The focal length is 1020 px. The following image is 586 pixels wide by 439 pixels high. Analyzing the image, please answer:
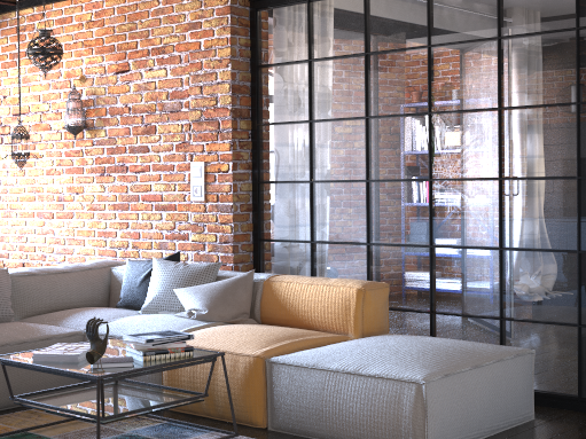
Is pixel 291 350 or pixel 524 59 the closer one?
pixel 291 350

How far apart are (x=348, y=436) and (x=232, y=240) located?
7.18 feet

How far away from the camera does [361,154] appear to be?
610 cm

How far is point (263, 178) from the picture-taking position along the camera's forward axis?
21.6ft

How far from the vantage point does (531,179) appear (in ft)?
17.8

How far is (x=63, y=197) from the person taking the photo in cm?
757

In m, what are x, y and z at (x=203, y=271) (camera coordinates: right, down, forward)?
(-0.54, 0.31, 6.09)

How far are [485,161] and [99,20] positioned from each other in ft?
10.4

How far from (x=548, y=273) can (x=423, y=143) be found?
1.02 meters

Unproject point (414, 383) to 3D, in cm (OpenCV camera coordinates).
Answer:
(51, 69, 437)

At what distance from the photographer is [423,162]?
230 inches

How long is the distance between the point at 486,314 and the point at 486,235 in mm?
430

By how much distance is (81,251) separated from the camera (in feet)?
24.5

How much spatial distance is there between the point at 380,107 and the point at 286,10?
955 mm

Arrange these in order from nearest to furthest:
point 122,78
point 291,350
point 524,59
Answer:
point 291,350 < point 524,59 < point 122,78

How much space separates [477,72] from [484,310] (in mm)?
1290

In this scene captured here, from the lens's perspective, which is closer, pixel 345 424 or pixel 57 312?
pixel 345 424

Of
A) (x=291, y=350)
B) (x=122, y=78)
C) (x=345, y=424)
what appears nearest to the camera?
(x=345, y=424)

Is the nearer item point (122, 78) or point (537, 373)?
point (537, 373)

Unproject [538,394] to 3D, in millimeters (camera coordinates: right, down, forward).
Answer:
(1277, 916, 5433)

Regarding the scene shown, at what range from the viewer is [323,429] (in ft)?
15.3

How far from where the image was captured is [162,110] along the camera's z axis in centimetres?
687

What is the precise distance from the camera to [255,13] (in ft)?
21.5
